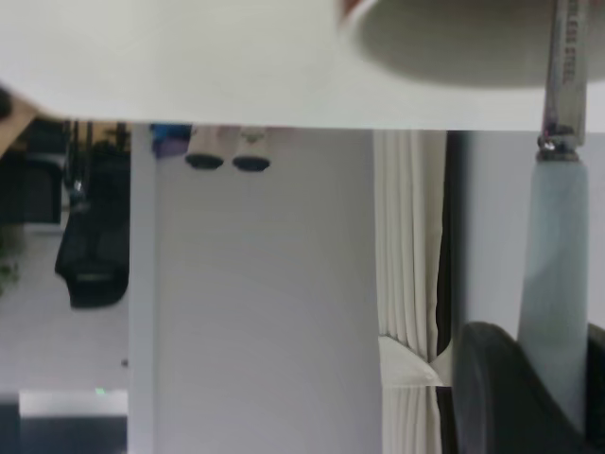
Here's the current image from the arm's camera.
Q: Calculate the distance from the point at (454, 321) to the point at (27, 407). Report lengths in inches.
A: Around 171.5 inches
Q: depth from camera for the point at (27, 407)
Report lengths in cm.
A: Around 451.8 centimetres
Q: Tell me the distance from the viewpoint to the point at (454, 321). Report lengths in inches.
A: Around 43.8 inches
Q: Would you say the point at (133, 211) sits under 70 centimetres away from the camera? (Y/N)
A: N
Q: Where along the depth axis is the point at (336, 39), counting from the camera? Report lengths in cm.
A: Around 36.9 centimetres
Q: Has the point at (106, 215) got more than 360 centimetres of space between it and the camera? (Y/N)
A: N
